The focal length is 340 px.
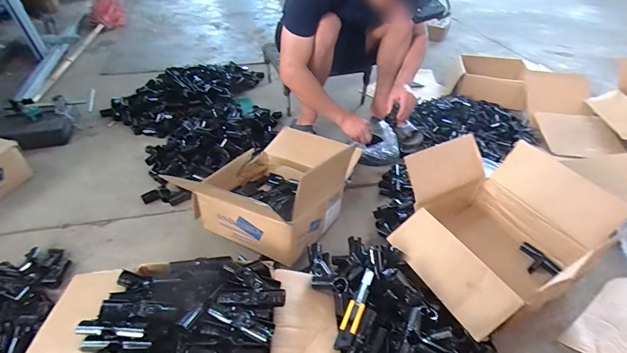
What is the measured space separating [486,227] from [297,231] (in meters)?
0.602

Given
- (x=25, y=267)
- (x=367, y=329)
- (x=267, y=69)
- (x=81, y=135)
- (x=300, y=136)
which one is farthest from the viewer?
(x=267, y=69)

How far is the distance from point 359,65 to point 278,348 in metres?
1.240

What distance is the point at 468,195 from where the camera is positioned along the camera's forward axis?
1.055 meters

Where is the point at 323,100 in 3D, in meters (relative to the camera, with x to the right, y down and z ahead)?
(0.039, -0.297, 1.351)

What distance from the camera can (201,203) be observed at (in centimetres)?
94.9

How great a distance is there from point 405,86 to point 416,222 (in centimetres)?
57.3

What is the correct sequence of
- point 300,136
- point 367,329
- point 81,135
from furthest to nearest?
point 81,135 > point 300,136 > point 367,329

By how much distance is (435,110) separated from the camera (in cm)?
155.4

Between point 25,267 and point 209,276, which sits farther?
point 25,267

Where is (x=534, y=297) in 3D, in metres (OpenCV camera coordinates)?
(0.467, 0.254, 0.727)

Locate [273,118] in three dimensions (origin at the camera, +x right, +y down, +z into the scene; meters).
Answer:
(-0.178, -0.260, 1.540)

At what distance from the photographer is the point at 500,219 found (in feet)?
3.399

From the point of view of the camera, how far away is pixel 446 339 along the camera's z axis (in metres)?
0.675

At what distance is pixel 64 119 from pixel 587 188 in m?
1.860

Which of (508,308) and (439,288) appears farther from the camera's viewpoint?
(439,288)

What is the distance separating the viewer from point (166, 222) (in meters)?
1.088

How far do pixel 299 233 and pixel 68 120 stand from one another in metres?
1.237

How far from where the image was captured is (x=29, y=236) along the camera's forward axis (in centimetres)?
105.8

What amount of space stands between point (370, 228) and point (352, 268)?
301 millimetres

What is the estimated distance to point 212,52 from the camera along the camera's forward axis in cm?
219.9

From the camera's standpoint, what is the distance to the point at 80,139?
1.455 meters

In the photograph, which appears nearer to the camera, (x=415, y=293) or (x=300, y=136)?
(x=415, y=293)
